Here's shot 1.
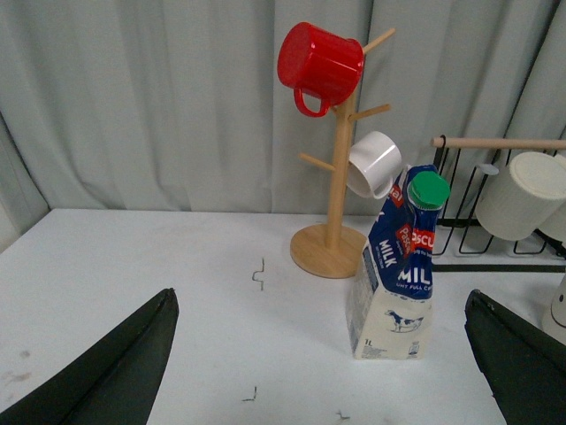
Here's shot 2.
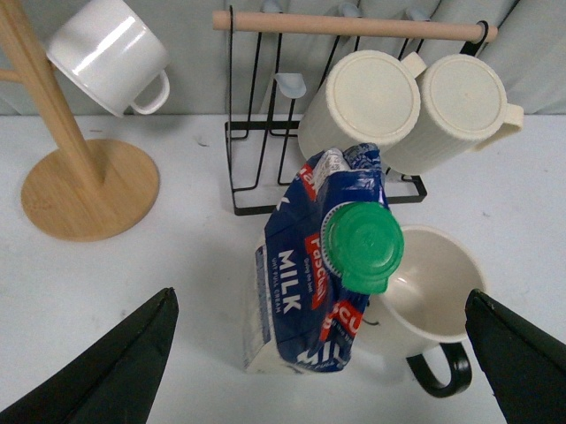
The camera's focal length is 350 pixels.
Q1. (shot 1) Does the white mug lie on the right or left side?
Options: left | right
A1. right

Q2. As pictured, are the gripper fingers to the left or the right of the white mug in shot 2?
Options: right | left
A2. right

